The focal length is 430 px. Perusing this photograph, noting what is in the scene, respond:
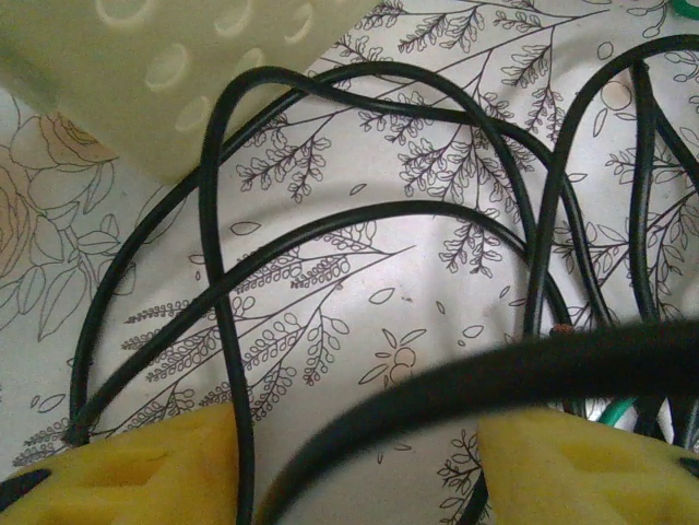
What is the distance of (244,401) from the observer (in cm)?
9.0

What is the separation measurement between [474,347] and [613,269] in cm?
4.2

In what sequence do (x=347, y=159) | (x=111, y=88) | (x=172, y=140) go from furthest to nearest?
1. (x=347, y=159)
2. (x=172, y=140)
3. (x=111, y=88)

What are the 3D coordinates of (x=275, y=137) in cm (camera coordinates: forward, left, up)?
(10.8, 2.0, 3.2)

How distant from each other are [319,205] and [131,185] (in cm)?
4.6

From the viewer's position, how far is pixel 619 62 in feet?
0.356

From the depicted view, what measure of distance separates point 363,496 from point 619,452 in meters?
0.053

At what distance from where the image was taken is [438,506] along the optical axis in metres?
0.095

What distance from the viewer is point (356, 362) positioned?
99 millimetres

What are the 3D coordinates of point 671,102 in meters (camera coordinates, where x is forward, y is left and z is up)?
(0.117, -0.089, 0.045)

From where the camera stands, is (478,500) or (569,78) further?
(569,78)

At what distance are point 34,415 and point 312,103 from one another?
97 mm

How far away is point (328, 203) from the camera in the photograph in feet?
0.346

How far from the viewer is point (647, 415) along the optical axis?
3.89 inches

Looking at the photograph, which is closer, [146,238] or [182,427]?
[182,427]

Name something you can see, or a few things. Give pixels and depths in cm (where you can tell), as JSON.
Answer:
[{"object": "black cables", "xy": [328, 224]}, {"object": "yellow basket", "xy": [164, 77], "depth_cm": 6.8}]

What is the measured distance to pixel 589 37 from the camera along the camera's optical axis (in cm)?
11.9

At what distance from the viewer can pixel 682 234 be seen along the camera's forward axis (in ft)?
0.362
